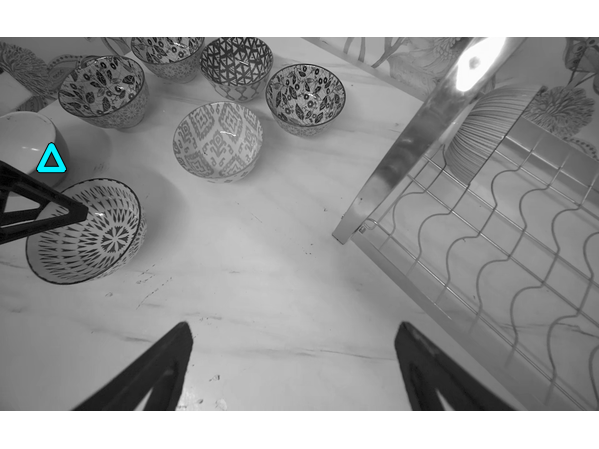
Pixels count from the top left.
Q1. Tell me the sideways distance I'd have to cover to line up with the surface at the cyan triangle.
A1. The side offset from the fingertips to the surface at the cyan triangle works out to 31 cm to the left.

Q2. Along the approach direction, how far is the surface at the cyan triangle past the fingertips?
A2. Ignoring sideways offset, the surface at the cyan triangle is ahead of the fingertips along the gripper's pointing direction by 21 cm.

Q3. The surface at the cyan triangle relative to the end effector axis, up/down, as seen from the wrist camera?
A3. In the eye-in-hand camera, the up/down gap between the gripper's aim and the surface at the cyan triangle is 3 cm up.

